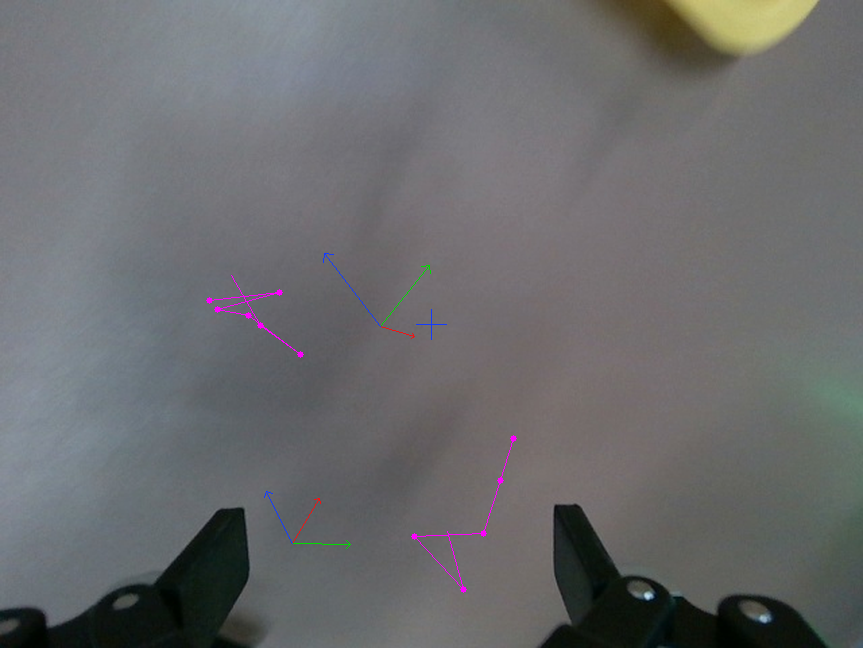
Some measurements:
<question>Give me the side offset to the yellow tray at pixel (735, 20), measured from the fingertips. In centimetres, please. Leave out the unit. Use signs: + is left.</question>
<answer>-13.7</answer>
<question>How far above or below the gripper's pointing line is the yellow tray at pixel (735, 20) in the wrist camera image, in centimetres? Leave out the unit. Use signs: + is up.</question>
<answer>18.0</answer>
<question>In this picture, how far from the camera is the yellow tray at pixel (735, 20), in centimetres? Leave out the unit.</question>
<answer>21.6</answer>
